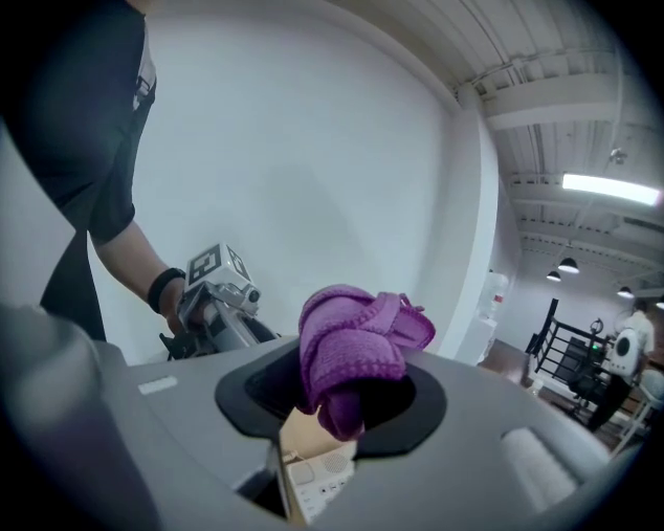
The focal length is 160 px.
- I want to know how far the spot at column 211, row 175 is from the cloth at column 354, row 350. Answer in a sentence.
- Measured point to point, the spot at column 211, row 175 and the cloth at column 354, row 350 are 66.5 cm apart.
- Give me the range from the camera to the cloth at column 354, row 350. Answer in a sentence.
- Seen from the camera, the cloth at column 354, row 350 lies at a depth of 6.5 cm.
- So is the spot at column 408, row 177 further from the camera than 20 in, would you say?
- yes
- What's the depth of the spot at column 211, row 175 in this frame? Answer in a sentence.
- The depth of the spot at column 211, row 175 is 42.7 cm.
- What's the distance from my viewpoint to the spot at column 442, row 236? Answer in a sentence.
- The camera sees the spot at column 442, row 236 at a depth of 98.1 cm.
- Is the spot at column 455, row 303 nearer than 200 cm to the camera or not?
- yes
